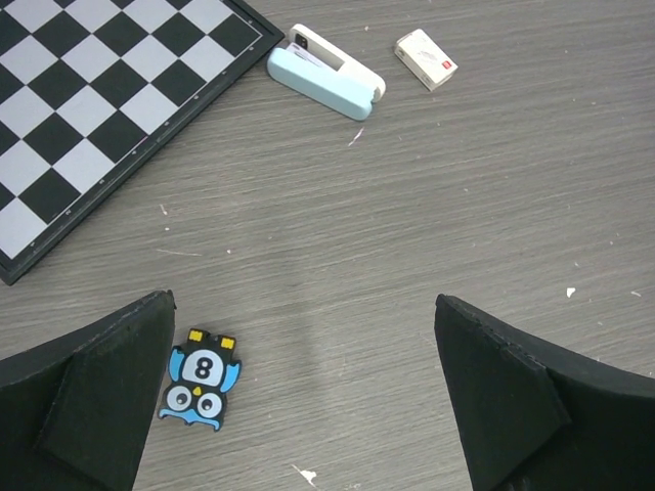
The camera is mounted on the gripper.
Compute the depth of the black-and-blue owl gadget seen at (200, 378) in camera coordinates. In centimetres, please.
The black-and-blue owl gadget seen at (200, 378) is at a depth of 32.5 centimetres.
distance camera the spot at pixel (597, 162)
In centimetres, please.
The range from the camera to the spot at pixel (597, 162) is 44.5 centimetres.
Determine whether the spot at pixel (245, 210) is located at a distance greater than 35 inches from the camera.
nope
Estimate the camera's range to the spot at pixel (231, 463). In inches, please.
The z-distance from the camera to the spot at pixel (231, 463) is 13.0 inches.
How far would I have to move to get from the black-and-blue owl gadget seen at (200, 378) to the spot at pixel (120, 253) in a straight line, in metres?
Between the black-and-blue owl gadget seen at (200, 378) and the spot at pixel (120, 253), the distance is 0.125 metres.
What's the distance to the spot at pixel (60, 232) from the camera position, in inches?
The depth of the spot at pixel (60, 232) is 13.1 inches.
